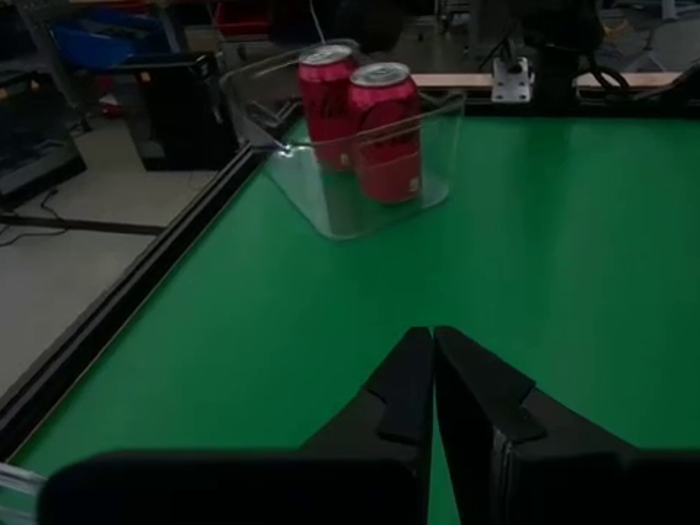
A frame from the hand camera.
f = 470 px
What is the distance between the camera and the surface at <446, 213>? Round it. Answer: It's about 0.47 m away.
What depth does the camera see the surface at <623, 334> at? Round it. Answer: The surface at <623, 334> sits about 0.33 m away.
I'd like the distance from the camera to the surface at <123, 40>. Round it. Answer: The depth is 2.87 m.
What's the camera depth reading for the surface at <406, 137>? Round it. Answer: Its depth is about 0.41 m.
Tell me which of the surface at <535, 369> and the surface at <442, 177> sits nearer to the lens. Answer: The nearer one is the surface at <535, 369>.
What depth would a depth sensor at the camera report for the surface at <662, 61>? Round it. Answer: About 2.66 m.
